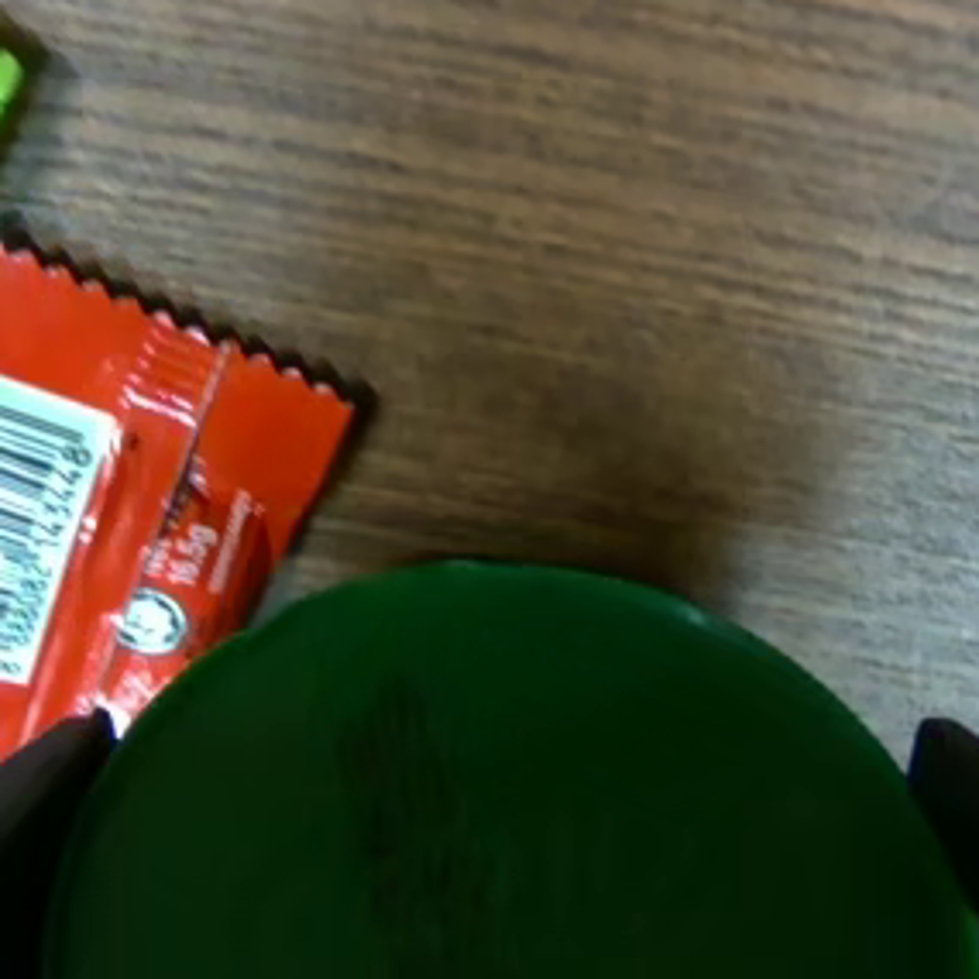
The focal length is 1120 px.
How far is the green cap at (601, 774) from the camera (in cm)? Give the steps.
Physical size ≈ 5.9 cm
Edges: (104, 774), (898, 774)
Size in the image = 898 − 104 = 794 px
Depth = focal length × physical size / size in the image = 1120 × 5.9 / 794 = 8.3 cm
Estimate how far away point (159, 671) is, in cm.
11.0
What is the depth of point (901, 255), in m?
0.091
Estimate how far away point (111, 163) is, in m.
0.090
